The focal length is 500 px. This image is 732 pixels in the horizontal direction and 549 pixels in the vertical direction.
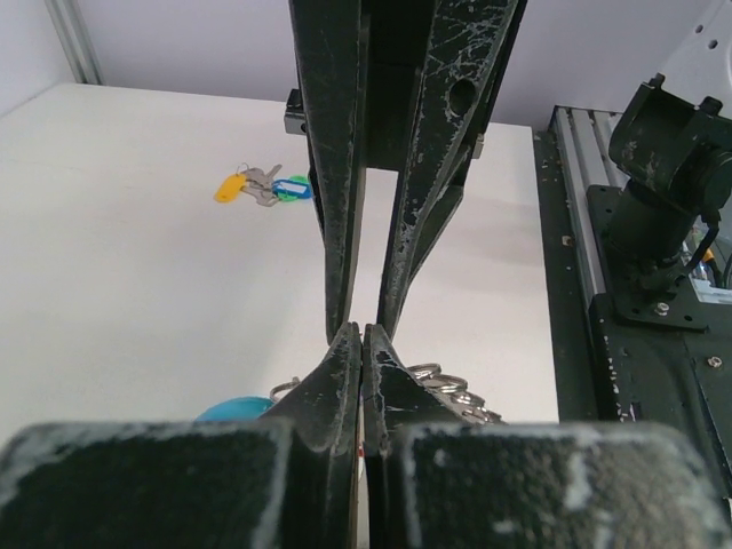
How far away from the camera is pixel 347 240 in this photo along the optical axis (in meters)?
0.147

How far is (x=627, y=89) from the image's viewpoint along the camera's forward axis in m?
0.657

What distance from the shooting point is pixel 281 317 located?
15.83 inches

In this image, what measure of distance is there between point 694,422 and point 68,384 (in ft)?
1.442

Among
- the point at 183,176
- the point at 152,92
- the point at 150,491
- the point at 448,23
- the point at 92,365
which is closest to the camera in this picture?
the point at 150,491

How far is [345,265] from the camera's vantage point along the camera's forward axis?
0.489ft

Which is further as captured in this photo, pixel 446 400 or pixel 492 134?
pixel 492 134

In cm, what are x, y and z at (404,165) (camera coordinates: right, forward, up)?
(1.1, 14.1, 3.1)

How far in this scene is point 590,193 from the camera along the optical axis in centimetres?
51.5

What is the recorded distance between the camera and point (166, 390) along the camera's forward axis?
13.78 inches

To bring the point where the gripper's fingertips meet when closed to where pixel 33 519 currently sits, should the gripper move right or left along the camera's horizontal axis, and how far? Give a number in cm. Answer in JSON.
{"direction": "left", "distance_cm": 1.9}

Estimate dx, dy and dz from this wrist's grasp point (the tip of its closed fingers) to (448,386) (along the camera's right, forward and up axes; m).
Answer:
(0.060, 0.201, -0.061)

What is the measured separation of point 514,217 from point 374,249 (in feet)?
0.503

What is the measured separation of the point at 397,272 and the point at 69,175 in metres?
0.543

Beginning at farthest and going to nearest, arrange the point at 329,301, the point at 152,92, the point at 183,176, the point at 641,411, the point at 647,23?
the point at 152,92, the point at 647,23, the point at 183,176, the point at 641,411, the point at 329,301

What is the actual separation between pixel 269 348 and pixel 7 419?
18.0 centimetres

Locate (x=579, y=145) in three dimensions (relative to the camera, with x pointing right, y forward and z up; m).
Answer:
(0.267, 0.614, 0.161)

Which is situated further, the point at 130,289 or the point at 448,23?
the point at 130,289

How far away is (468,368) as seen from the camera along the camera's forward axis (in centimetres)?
36.6

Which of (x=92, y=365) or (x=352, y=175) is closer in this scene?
(x=352, y=175)

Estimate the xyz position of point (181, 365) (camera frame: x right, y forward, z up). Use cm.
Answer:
(-13.7, 36.6, -6.7)

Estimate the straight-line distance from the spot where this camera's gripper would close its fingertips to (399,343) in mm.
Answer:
239

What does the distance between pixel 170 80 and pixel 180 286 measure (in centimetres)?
48.9

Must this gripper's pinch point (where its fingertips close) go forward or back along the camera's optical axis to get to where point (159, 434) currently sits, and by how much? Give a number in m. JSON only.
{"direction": "back", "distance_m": 0.116}

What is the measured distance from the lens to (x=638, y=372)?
1.180ft

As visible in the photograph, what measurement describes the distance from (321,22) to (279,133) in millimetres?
522

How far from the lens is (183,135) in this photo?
0.625 meters
